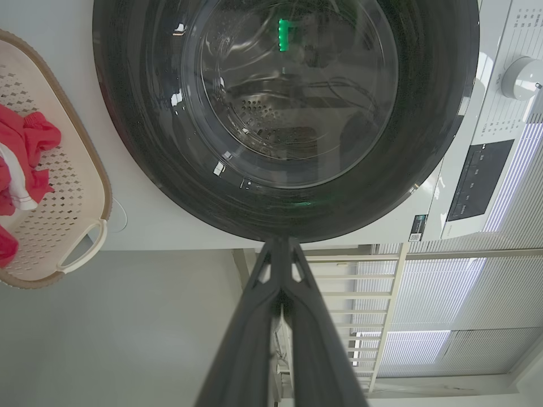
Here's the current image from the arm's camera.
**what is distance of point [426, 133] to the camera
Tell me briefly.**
Looking through the camera, point [426, 133] is about 36.8 centimeters away.

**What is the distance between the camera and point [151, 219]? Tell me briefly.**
From the lens, point [151, 219] is about 55.0 centimeters away.

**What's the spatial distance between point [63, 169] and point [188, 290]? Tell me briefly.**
In the real scene, point [63, 169] and point [188, 290] are separated by 72.1 centimeters, point to point.

